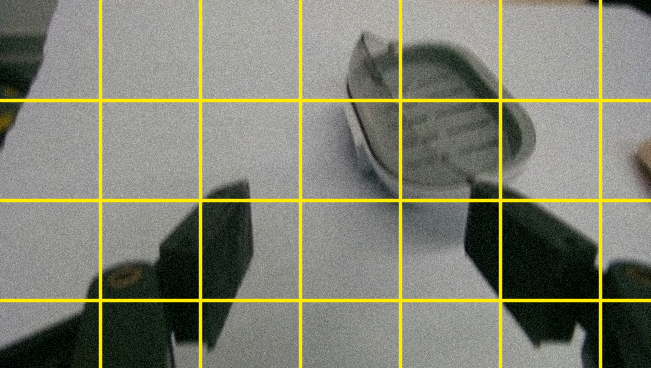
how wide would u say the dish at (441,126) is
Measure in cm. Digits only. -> 10.3
